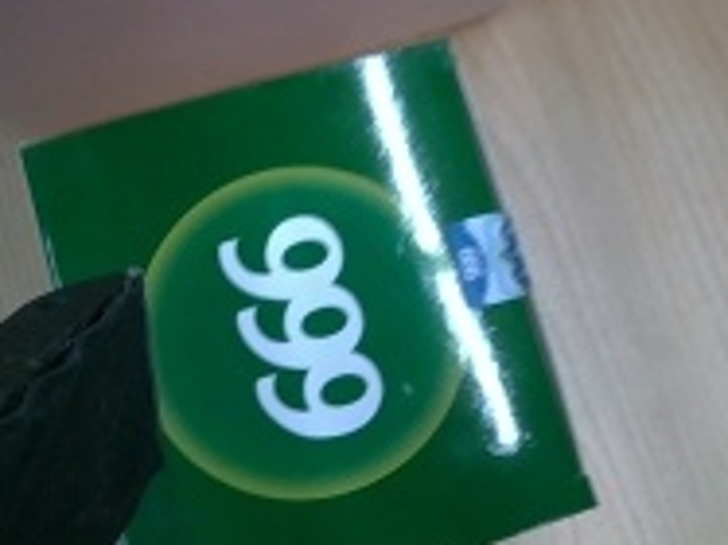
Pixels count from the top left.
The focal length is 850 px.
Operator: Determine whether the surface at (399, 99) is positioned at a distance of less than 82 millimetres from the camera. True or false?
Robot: false
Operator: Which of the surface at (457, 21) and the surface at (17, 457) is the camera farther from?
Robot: the surface at (457, 21)
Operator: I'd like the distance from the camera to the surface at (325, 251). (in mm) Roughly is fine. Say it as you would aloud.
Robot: one hundred forty-five millimetres
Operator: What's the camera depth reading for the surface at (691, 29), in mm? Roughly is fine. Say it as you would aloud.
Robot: two hundred thirty-six millimetres
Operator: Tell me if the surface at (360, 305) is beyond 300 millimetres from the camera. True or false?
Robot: false
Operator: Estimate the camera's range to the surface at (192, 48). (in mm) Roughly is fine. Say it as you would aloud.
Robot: two hundred one millimetres
